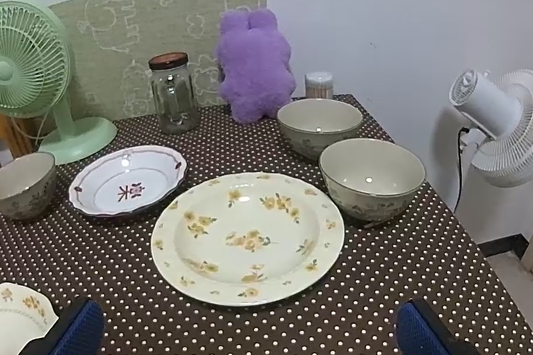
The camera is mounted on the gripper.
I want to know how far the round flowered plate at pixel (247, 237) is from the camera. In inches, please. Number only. 15.3
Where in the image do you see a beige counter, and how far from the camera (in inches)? Not in view
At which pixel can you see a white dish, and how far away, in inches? (129, 181), 19.9 inches
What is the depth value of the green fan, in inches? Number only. 17.4
